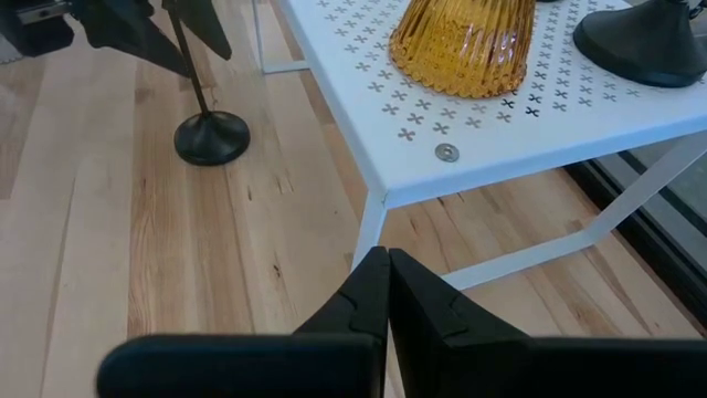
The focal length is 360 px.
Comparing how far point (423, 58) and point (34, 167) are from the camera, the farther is point (34, 167).
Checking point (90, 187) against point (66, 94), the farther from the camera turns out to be point (66, 94).
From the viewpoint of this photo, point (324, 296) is 260 millimeters away.
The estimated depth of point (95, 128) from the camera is 336 millimeters.
